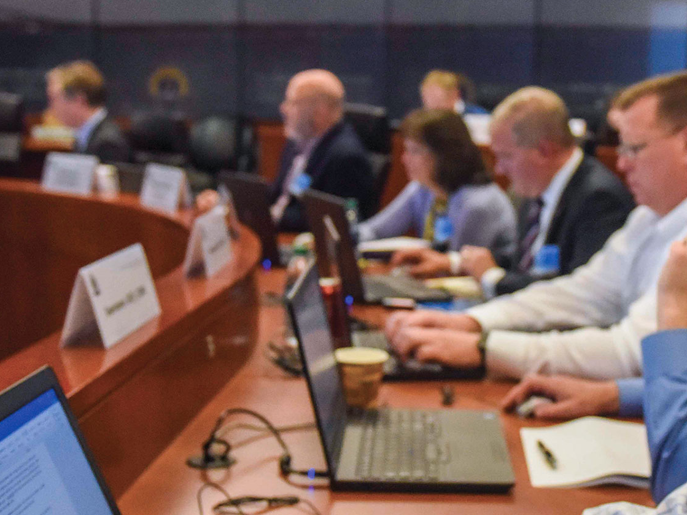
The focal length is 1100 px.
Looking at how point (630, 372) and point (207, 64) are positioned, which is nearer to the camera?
point (630, 372)

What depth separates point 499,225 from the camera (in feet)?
14.1

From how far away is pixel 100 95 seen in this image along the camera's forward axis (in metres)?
5.67

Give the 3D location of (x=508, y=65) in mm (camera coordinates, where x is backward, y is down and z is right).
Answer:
(-8533, -1440, 1249)

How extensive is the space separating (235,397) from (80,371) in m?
0.66

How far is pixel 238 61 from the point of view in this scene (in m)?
8.81

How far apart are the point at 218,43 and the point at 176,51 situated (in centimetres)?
34

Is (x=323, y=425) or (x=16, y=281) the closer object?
(x=323, y=425)

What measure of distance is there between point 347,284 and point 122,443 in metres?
1.59

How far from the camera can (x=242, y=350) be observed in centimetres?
237

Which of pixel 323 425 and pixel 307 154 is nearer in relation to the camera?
pixel 323 425

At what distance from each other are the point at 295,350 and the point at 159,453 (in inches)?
28.2

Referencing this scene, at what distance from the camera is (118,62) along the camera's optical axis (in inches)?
349

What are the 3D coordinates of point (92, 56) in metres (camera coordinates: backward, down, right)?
(-8.87, -1.57, -1.98)

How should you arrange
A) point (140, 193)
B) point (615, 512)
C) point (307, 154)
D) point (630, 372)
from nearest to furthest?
point (615, 512), point (630, 372), point (140, 193), point (307, 154)

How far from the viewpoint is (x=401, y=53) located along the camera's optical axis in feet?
28.3

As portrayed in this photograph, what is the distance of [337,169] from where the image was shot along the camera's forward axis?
494cm

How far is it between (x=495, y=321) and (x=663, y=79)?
70cm

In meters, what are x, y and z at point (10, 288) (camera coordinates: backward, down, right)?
(-4.07, 0.12, -1.23)

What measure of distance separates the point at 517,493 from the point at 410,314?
962mm

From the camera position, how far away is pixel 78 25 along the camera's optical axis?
8.85m

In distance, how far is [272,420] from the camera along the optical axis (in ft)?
6.39

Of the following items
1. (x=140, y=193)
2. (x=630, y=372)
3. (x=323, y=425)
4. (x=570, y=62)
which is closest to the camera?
(x=323, y=425)
